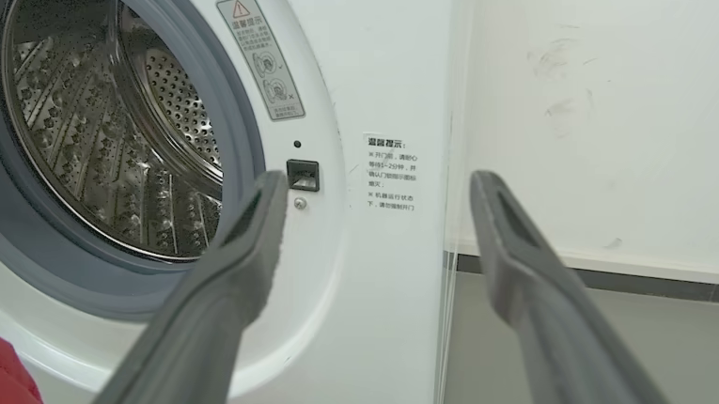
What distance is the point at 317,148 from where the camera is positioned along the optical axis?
0.31 m

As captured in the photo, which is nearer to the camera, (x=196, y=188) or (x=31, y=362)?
(x=31, y=362)

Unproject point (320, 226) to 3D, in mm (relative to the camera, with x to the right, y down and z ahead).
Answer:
(-28, 17, 334)

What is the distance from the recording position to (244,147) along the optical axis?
1.051 feet

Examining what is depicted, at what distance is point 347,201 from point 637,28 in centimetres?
69.7

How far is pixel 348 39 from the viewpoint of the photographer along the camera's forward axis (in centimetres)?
25.0

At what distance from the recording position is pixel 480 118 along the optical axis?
2.853 ft

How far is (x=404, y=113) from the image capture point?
26.2 cm

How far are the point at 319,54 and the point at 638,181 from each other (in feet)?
2.59

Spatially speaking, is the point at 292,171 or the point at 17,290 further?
the point at 17,290

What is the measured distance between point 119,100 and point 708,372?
1.07m

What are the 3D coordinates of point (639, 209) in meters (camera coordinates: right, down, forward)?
(0.526, 0.015, 0.853)

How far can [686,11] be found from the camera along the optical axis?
2.273ft

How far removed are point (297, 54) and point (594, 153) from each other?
2.390 feet

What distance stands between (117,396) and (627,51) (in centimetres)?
88.2

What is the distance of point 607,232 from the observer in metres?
0.89

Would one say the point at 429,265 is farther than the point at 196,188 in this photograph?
No

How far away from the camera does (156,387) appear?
0.07m

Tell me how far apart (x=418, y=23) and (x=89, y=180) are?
62.9 centimetres

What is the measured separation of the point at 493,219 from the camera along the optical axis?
94mm

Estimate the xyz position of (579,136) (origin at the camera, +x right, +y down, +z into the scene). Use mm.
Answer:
(405, -120, 830)

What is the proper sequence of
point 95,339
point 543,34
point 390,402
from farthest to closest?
point 543,34 > point 95,339 > point 390,402

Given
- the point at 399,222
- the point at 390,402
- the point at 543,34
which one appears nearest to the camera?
the point at 399,222
